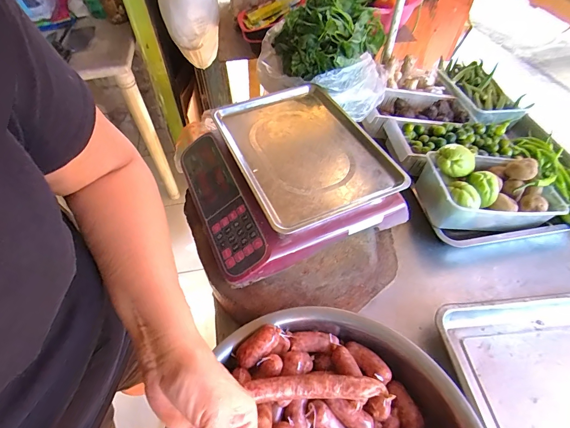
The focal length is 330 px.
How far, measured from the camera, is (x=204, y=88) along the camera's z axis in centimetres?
135.0

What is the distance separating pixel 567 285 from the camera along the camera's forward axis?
636mm

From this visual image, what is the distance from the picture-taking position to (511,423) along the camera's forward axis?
0.51 meters

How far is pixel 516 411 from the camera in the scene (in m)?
0.52

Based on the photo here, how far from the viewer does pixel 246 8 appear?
90.7 centimetres

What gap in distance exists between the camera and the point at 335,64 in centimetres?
69.0

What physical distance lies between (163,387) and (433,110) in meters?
0.82

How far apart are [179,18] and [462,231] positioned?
89.0cm

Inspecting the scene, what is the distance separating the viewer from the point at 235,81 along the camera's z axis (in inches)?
51.33

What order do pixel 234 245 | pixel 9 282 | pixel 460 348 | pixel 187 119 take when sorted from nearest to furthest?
pixel 9 282 → pixel 234 245 → pixel 460 348 → pixel 187 119

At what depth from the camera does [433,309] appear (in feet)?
2.04

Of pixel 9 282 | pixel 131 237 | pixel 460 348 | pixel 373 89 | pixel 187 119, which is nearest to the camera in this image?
pixel 9 282

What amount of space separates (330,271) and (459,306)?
0.23 m

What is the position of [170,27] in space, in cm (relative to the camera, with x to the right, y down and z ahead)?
(-34.9, -56.3, 97.7)

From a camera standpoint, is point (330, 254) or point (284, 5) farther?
point (284, 5)

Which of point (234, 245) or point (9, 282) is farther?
point (234, 245)

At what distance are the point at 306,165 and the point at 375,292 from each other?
238 millimetres

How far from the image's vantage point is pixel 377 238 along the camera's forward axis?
606 mm

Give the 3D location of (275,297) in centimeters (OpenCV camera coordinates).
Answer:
(-1.6, 13.3, 52.9)

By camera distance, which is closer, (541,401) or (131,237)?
(131,237)

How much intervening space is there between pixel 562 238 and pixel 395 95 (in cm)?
48.0

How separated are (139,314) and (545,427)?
1.950 ft

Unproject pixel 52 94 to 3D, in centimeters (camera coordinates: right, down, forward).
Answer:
(-16.4, -8.4, 22.4)
